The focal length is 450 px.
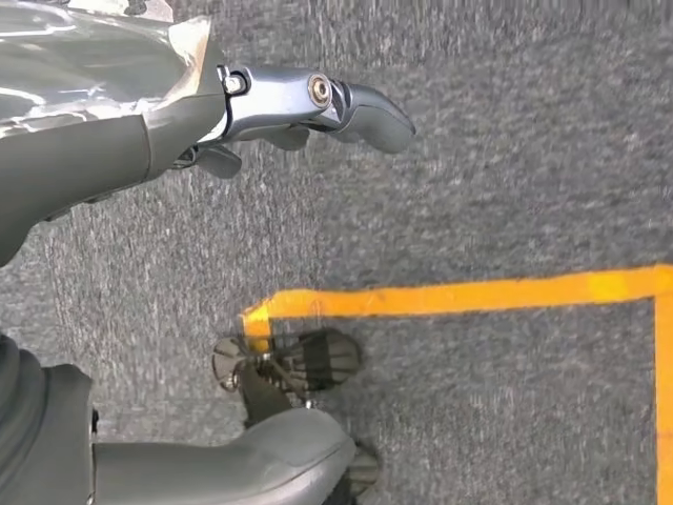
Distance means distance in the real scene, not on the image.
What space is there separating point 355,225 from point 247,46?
0.228 m

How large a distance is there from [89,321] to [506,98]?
55.1cm

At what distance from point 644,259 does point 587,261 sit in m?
0.057

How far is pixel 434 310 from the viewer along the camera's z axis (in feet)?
1.722

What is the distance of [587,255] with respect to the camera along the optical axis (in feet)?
1.660

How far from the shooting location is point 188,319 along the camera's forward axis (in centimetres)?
54.3

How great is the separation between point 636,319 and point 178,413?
548 millimetres

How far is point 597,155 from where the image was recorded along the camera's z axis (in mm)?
488

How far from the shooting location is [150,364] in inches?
21.86

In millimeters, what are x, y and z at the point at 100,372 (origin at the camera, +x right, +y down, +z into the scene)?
(-306, 156, 561)

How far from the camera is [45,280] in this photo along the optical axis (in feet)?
1.787

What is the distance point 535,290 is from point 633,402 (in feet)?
0.561

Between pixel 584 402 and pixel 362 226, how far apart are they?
323 millimetres

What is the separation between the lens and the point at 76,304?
54.8 centimetres

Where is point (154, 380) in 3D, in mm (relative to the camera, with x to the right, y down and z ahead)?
(-233, 163, 559)

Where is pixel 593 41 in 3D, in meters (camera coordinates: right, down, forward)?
(0.255, -0.210, 0.469)

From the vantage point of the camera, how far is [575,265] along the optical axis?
20.01 inches

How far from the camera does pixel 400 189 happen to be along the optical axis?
0.504 meters
